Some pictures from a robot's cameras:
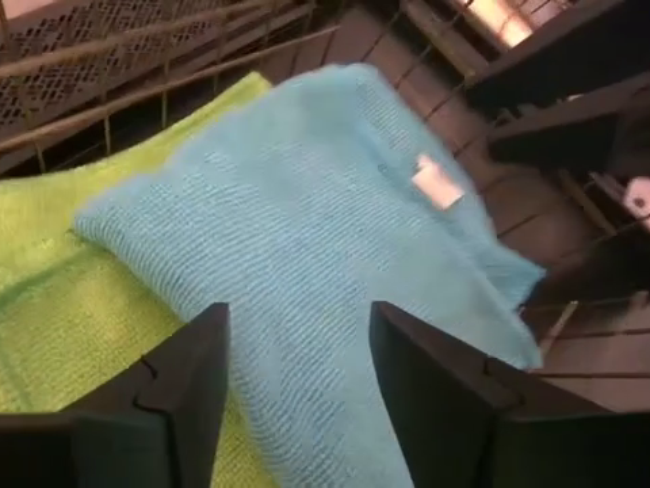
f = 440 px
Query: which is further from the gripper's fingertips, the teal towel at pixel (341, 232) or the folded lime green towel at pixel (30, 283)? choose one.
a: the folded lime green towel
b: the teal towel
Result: a: the folded lime green towel
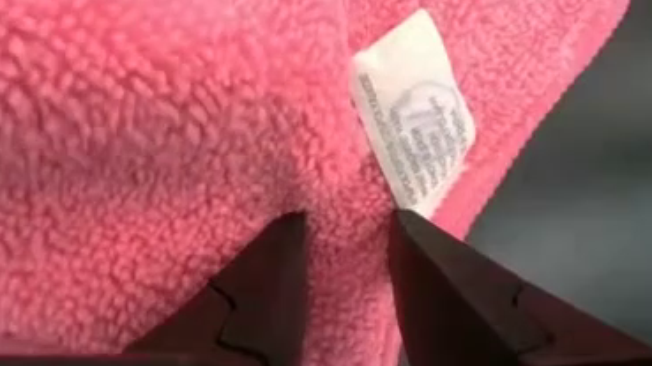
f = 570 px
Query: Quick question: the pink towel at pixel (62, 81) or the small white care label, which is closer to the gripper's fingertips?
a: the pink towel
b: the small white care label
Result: b: the small white care label
